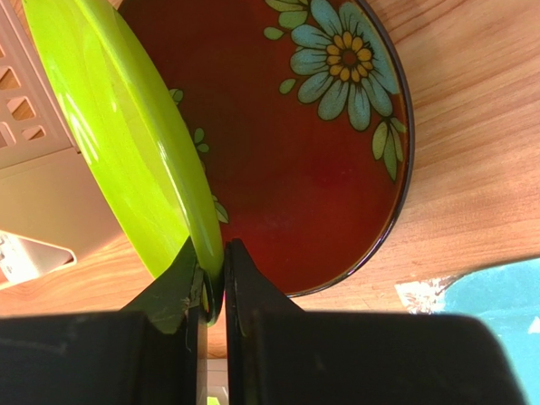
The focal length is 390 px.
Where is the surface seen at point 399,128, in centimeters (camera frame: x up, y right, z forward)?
(2.5, 4.3, 13.9)

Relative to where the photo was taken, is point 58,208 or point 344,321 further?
point 58,208

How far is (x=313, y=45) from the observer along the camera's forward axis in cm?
15.1

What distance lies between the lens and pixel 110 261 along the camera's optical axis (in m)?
0.284

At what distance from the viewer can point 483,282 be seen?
0.165m

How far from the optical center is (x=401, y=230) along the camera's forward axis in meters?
0.173

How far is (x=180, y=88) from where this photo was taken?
187 mm

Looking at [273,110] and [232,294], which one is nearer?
[232,294]

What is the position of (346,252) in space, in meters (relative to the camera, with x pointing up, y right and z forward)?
(-0.021, 0.031, 0.168)

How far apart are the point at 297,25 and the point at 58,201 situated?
17.3 centimetres

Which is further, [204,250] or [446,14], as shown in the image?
[446,14]

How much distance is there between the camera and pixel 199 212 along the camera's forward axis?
0.104 metres

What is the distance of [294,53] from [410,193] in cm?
7.3

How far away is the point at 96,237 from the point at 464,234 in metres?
0.203

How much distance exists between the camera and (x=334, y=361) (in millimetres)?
33

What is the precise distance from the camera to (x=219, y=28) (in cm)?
16.7

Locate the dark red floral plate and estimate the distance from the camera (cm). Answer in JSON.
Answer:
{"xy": [292, 145], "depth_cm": 17.2}

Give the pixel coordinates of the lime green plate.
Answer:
[129,136]

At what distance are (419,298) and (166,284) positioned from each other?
128mm
